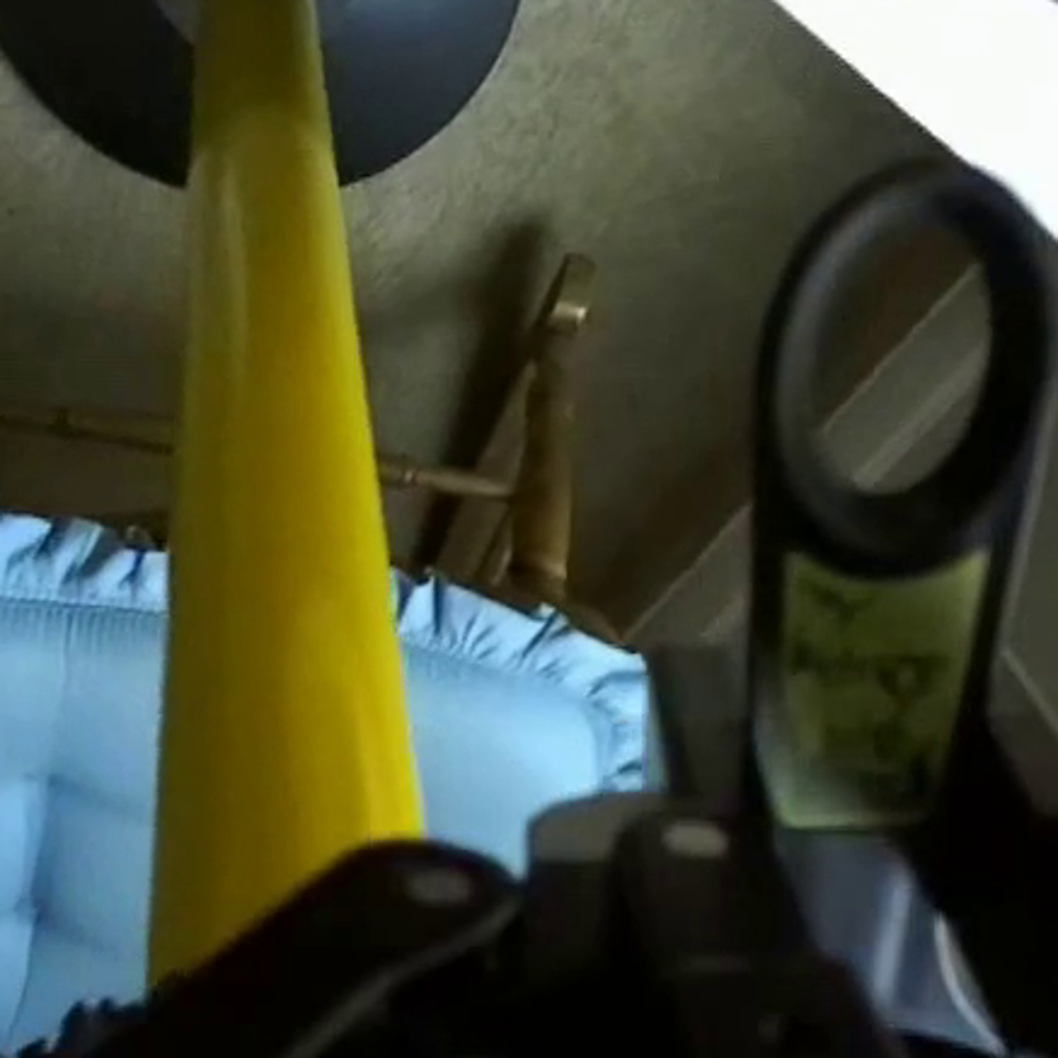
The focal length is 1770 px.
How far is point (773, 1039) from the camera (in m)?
0.10
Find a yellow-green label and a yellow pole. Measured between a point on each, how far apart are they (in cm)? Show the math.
Yellow-green label: pixel (867, 630), depth ≈ 14.4 cm
Yellow pole: pixel (286, 732), depth ≈ 40.3 cm
Offset across the image ≈ 8.4 cm
Depth offset = 40.3 − 14.4 = 25.9 cm
Straight-line distance = √(offset across the image² + depth offset²) = √(8.4² + 25.9²) = 27.2 cm
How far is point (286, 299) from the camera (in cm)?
61.1
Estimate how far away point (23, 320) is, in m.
1.24
